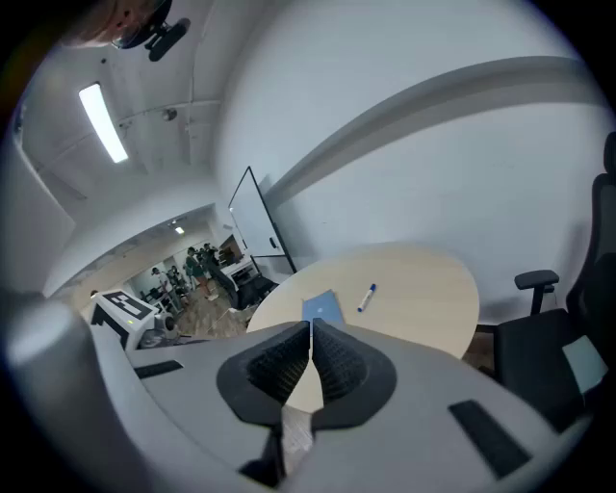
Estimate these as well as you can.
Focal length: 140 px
(1) I need to know which of pixel (301, 152) and pixel (439, 321) is farther from the camera.
Solution: Between pixel (301, 152) and pixel (439, 321), the more distant from the lens is pixel (301, 152).
(2) Quick one: depth of pixel (413, 326)?
Solution: Seen from the camera, pixel (413, 326) lies at a depth of 0.316 m.
(3) If I'm looking through this camera, how far away is pixel (208, 216)?
Solution: Relative to the camera, pixel (208, 216) sits at a depth of 4.540 m.
(4) Depth check: is pixel (262, 194) in front of pixel (347, 273) from the camera's point of view? (yes/no)
Solution: no
(5) Depth of pixel (222, 194) from the viewer?
Solution: The camera sees pixel (222, 194) at a depth of 2.696 m.
